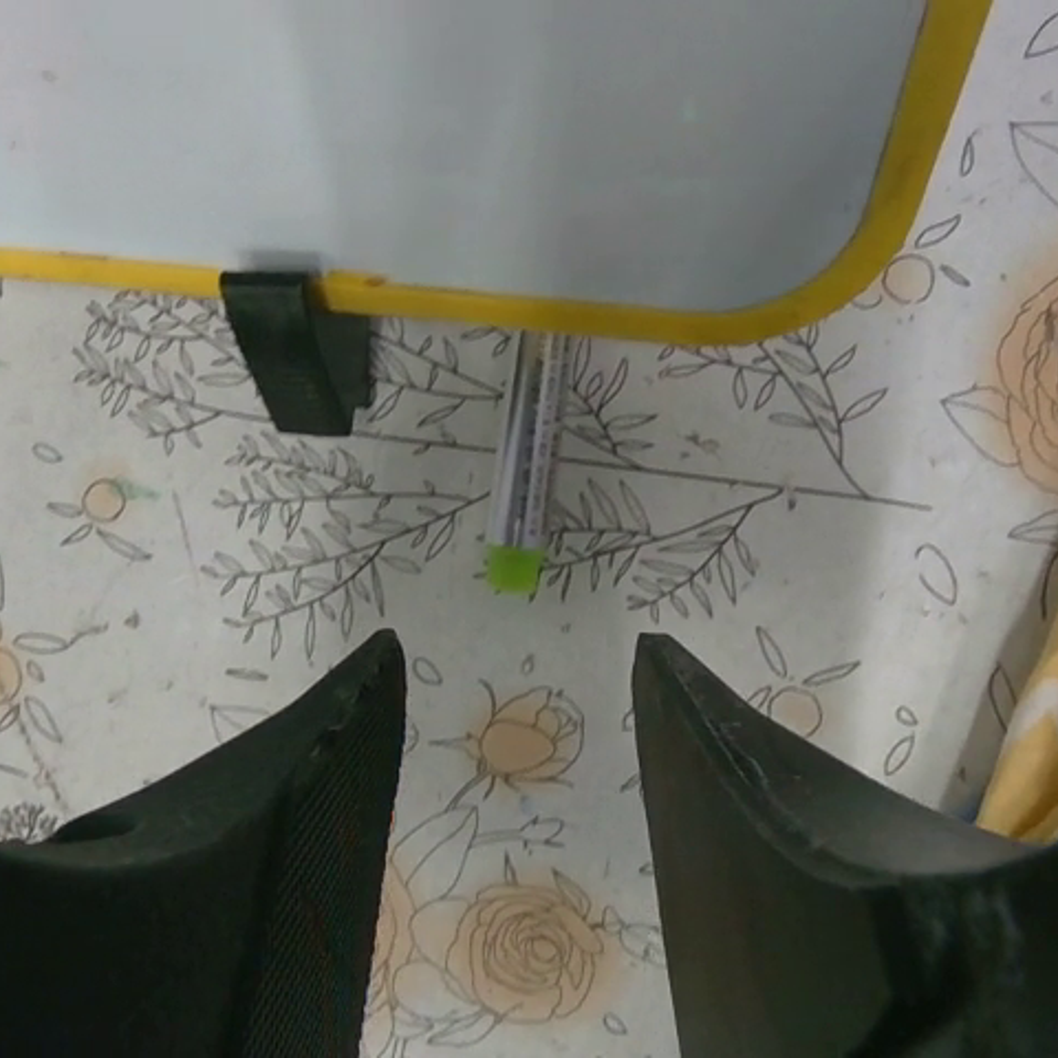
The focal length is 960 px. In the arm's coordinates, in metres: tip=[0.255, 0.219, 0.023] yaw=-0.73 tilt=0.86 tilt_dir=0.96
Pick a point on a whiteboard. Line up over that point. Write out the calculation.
Whiteboard: pixel (527, 148)
Spot straight below the gripper: (538, 641)
Offset right in the image ≈ 0.007 m
Offset up in the image ≈ 0.065 m
Image right, in the arm's axes = (cos(yaw), sin(yaw)) = (cos(-0.73), sin(-0.73)) = (0.745, -0.667)
Image up, in the arm's axes = (-sin(yaw), cos(yaw)) = (0.667, 0.745)
Move = offset right * image right + offset up * image up = 0.007 * (0.745, -0.667) + 0.065 * (0.667, 0.745) = (0.049, 0.044) m
Goal = tip + move = (0.255, 0.219) + (0.049, 0.044) = (0.304, 0.263) m
Distance to move = sqrt(0.049^2 + 0.044^2) = 0.066 m
Lined up before moving (within 0.02 m)? 0.066 >= 0.02, so no
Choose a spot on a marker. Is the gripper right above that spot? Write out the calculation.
Marker: pixel (527, 441)
Spot straight below the gripper: (538, 641)
Offset right in the image ≈ 0.000 m
Offset up in the image ≈ 0.035 m
Image right, in the arm's axes = (cos(yaw), sin(yaw)) = (cos(-0.73), sin(-0.73)) = (0.745, -0.667)
Image up, in the arm's axes = (-sin(yaw), cos(yaw)) = (0.667, 0.745)
Move = offset right * image right + offset up * image up = 0.000 * (0.745, -0.667) + 0.035 * (0.667, 0.745) = (0.023, 0.026) m
Goal = tip + move = (0.255, 0.219) + (0.023, 0.026) = (0.278, 0.245) m
Distance to move = sqrt(0.023^2 + 0.026^2) = 0.035 m
Lined up (within 0.02 m)? 0.035 >= 0.02, so no
